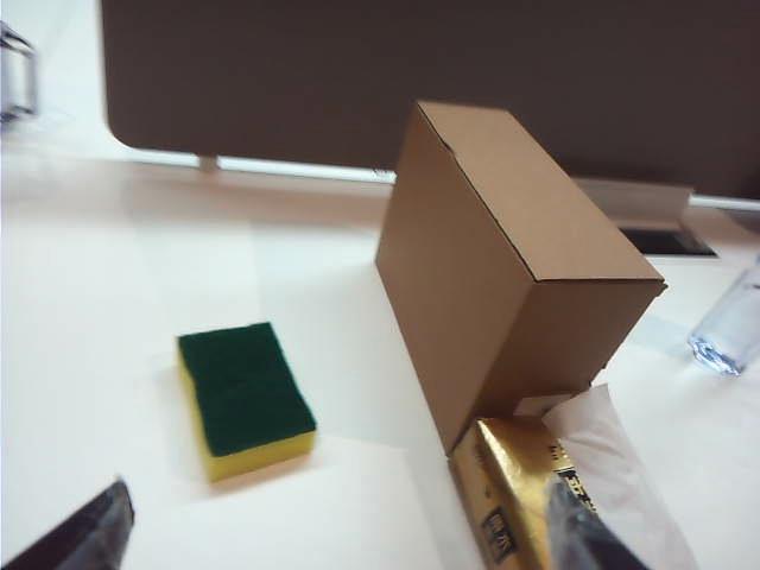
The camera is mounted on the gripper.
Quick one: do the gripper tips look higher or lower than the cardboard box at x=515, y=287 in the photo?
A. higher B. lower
B

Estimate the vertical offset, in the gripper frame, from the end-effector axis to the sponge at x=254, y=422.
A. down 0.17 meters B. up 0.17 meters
A

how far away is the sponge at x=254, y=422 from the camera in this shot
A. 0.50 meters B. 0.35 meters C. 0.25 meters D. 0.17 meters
B

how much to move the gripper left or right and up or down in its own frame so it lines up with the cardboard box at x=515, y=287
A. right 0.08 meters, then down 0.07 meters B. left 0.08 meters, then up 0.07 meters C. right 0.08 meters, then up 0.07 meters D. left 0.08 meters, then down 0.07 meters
A

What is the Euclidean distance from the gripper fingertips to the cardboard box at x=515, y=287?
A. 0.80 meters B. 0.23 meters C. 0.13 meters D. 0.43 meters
B

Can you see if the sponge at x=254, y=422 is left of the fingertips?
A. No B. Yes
B

